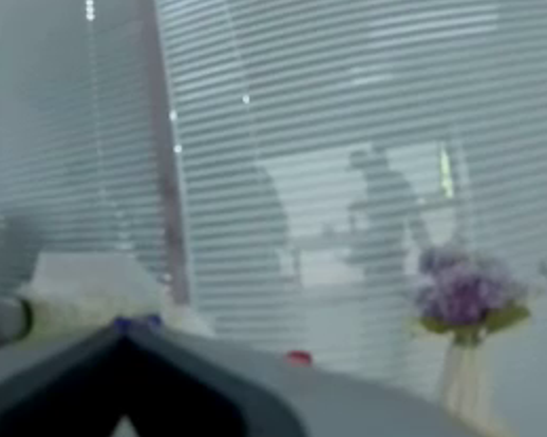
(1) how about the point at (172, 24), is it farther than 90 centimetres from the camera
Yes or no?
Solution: No.
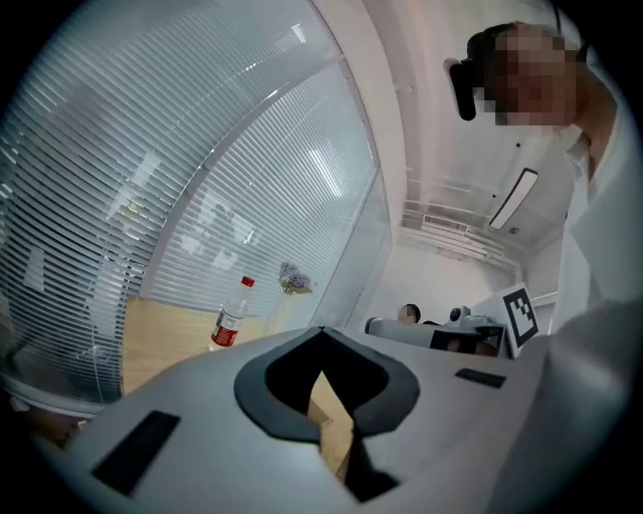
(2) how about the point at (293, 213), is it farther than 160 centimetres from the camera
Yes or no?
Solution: No.
